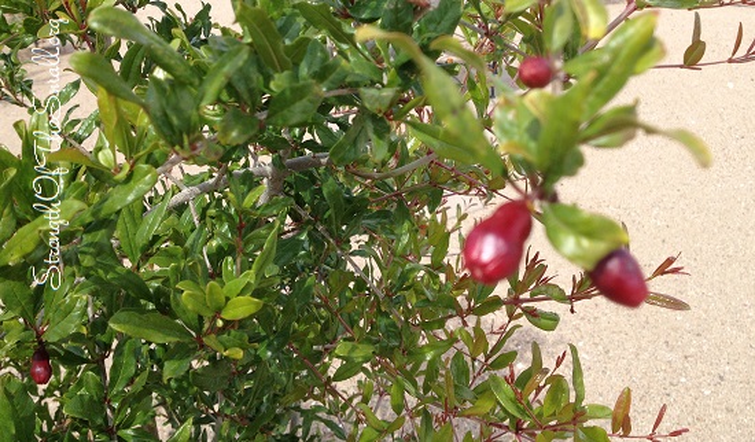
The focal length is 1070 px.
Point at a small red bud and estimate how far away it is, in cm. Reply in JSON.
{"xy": [621, 279], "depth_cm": 32.7}
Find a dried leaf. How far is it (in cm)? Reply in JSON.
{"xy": [666, 301], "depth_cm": 60.1}
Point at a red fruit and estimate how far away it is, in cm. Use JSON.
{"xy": [498, 243], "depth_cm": 32.6}
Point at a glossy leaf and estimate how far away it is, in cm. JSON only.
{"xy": [143, 37], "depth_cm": 39.6}
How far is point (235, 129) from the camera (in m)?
0.401
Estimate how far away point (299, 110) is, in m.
0.406
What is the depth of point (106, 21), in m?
0.388
